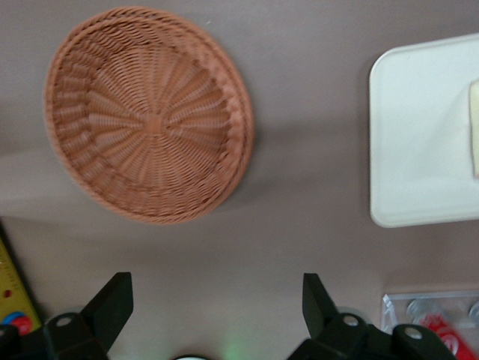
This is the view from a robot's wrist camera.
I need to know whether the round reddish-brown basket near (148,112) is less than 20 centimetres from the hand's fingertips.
Nope
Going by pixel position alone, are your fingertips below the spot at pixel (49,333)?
Nope
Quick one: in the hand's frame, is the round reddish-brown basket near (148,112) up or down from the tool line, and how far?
11.2 centimetres up
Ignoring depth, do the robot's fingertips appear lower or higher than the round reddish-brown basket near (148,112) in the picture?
Lower
